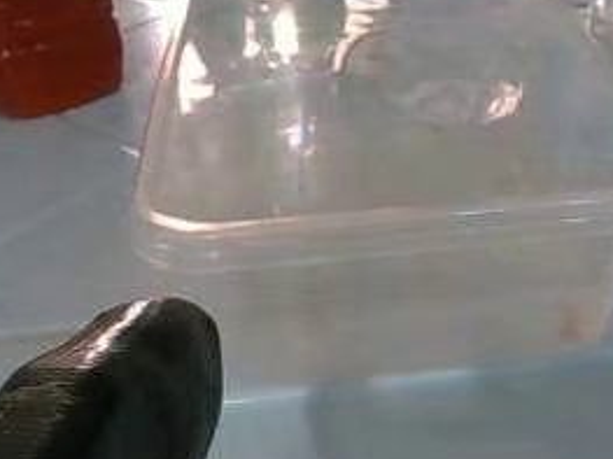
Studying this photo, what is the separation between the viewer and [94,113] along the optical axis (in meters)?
0.380

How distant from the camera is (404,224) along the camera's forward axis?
192 millimetres

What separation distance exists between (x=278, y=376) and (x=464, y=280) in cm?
4.9

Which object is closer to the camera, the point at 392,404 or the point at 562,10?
the point at 392,404

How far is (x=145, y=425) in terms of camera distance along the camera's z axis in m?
0.082

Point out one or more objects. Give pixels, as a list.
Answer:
- clear rectangular lidded tub (399, 117)

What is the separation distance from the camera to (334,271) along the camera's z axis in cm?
19.9

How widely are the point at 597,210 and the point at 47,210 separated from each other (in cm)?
18.3

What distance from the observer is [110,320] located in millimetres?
93

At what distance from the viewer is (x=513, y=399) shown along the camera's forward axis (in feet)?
0.727

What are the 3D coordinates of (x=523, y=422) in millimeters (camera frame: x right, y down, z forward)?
(53, 47, 225)

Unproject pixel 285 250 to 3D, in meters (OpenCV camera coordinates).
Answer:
(-0.004, 0.004, 0.191)

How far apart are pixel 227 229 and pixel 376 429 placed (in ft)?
0.213

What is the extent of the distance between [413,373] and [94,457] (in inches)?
6.02

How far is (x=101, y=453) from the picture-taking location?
0.072 m

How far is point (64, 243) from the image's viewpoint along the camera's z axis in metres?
0.290

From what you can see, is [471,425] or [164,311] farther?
[471,425]
